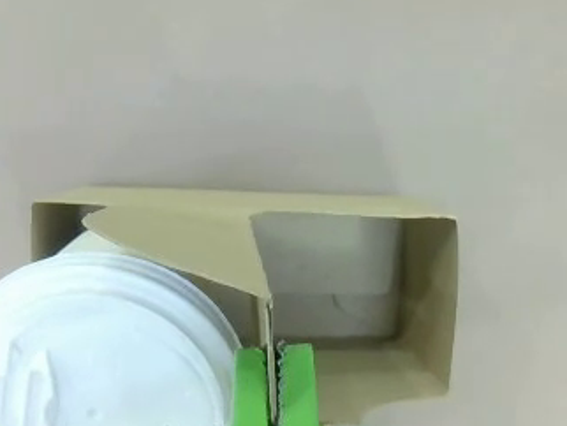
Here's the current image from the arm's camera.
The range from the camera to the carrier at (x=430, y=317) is 0.335 metres.
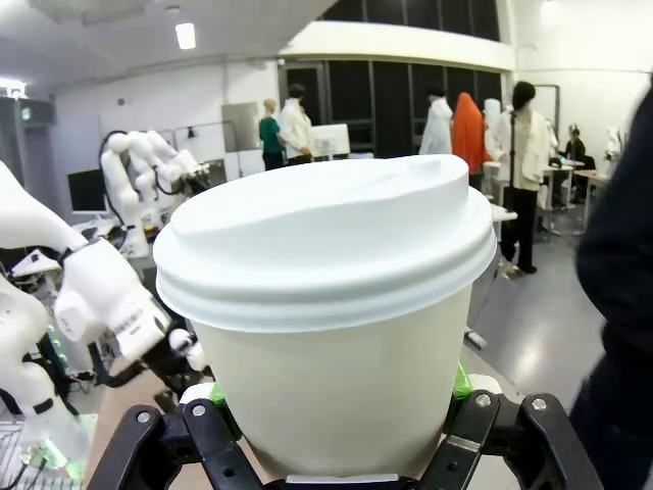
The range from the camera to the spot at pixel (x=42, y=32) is 2.077 metres.
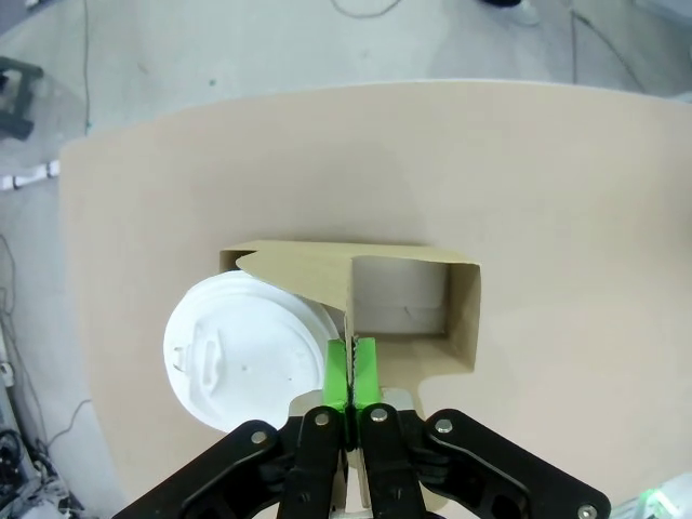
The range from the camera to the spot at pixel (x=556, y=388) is 0.404 metres.
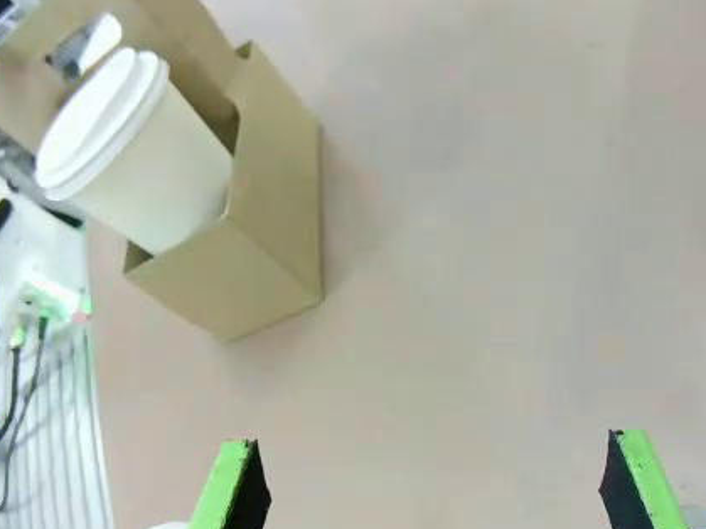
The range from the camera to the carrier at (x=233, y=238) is 0.324 metres.
